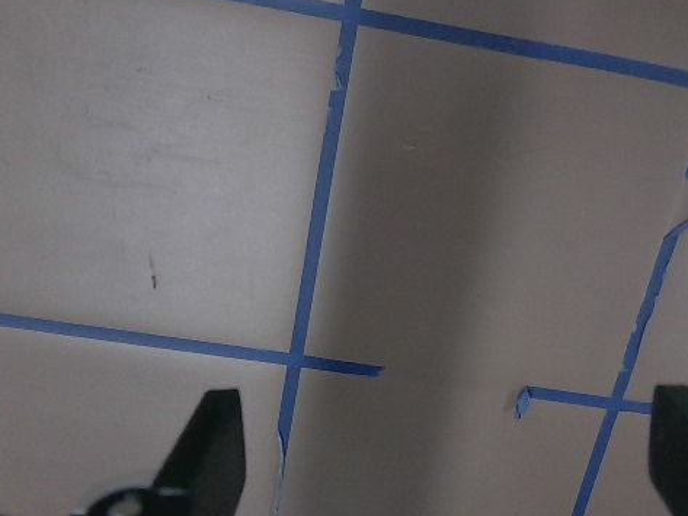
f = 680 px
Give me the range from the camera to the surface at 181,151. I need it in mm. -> approx. 438 millimetres
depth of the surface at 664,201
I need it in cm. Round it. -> approx. 44 centimetres
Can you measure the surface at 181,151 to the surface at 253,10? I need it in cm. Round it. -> approx. 10 centimetres
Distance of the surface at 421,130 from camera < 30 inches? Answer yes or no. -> yes
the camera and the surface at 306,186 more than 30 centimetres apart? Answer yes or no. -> yes
